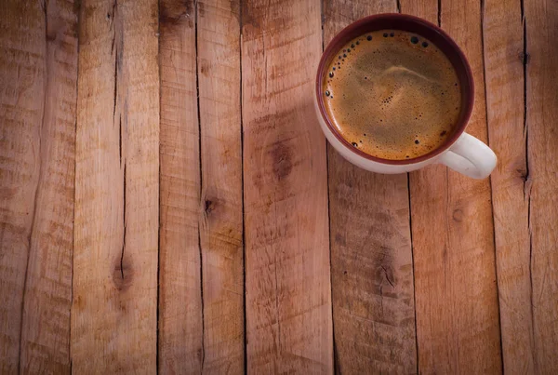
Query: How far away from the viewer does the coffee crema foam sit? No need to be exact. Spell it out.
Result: forty-nine centimetres
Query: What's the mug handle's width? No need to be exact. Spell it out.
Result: three centimetres
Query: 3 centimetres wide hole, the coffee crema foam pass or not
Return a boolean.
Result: false
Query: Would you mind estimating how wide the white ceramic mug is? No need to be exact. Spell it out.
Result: nine centimetres
